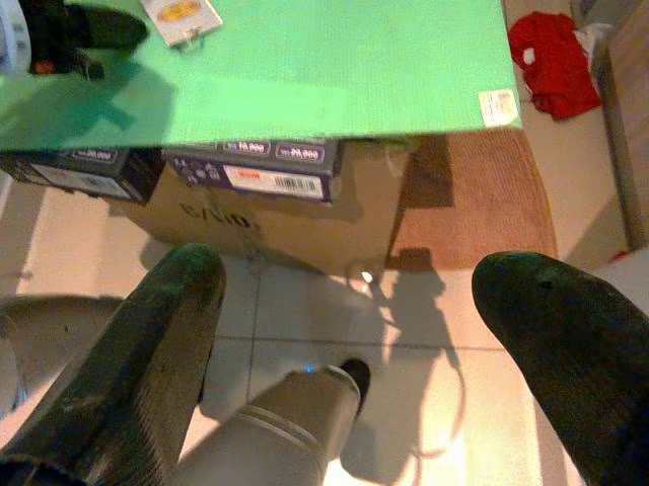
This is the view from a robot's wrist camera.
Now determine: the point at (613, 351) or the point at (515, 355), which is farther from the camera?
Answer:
point at (515, 355)
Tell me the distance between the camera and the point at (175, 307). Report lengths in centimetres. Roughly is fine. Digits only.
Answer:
7
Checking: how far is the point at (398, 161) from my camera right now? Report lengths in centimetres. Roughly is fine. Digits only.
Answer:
36
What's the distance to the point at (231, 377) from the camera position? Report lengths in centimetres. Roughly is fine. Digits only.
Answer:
75
